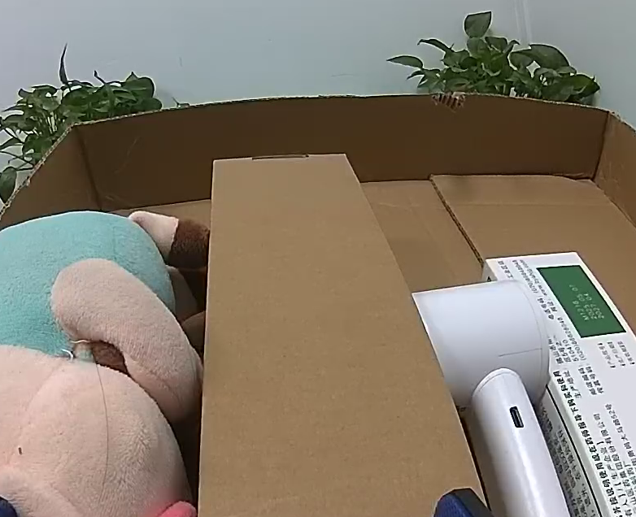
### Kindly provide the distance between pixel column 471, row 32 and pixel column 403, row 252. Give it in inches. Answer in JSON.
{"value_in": 47.2}

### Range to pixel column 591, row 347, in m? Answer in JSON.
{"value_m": 0.193}

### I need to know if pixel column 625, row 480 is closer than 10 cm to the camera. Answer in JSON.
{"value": false}

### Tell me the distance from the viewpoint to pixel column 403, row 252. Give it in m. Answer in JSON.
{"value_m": 0.319}

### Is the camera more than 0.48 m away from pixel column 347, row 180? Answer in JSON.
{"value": false}

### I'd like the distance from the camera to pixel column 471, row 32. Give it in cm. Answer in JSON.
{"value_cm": 126.1}

